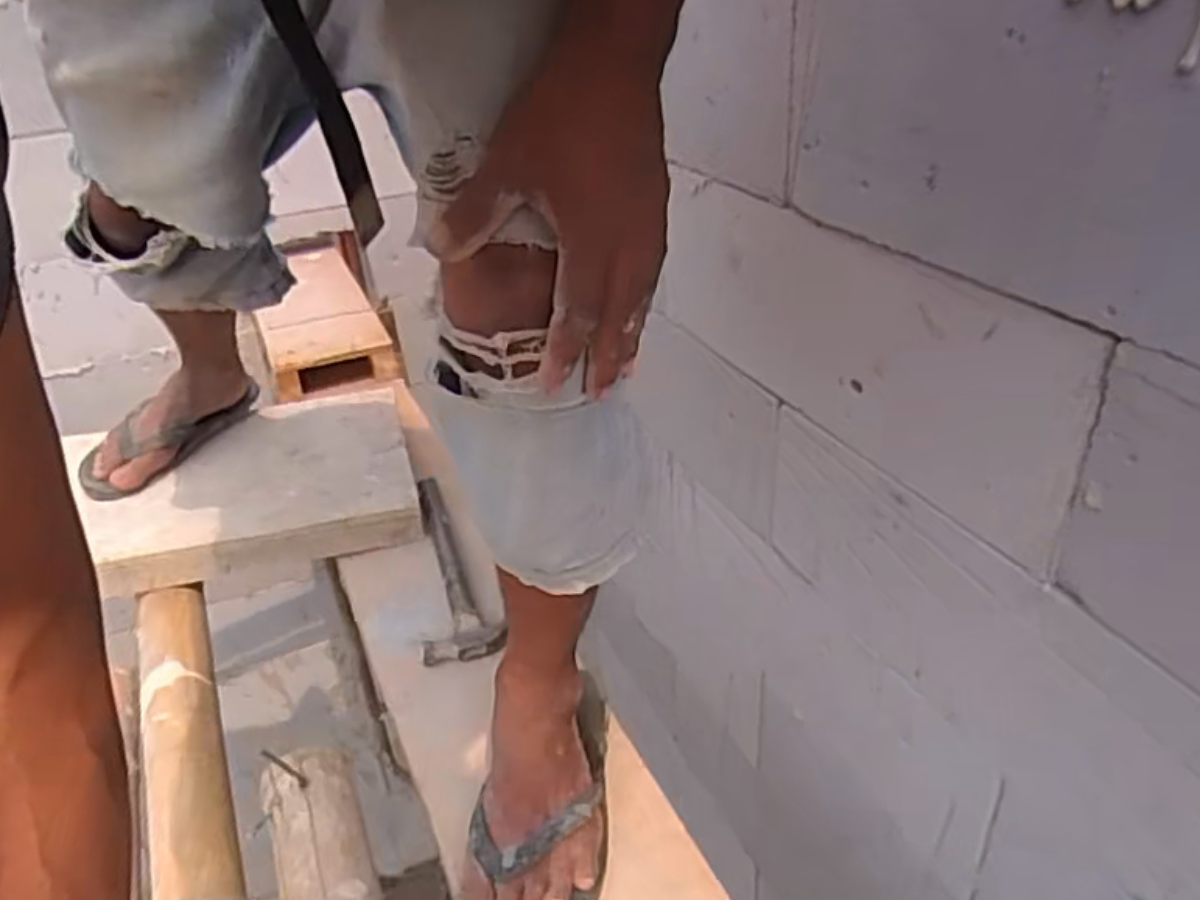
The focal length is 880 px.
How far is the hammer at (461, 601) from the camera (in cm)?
97.6
